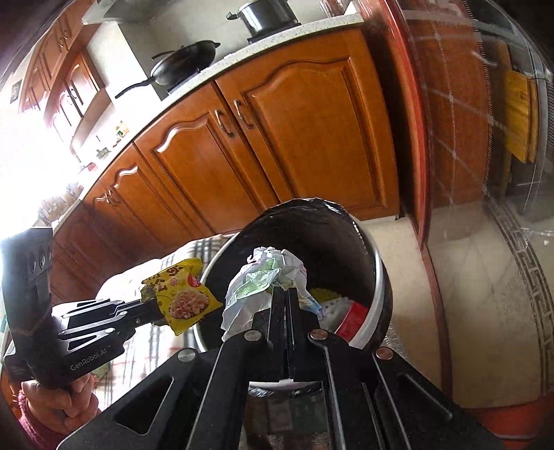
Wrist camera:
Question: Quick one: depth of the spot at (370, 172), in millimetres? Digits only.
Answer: 694

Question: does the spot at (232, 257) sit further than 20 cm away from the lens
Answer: Yep

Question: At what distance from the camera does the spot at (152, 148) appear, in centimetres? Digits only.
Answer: 68.9

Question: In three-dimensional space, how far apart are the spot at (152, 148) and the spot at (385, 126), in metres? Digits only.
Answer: 0.864

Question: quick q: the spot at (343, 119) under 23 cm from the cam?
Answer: Nope

